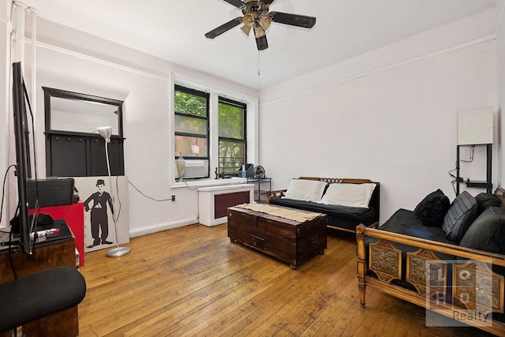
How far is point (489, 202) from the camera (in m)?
1.92
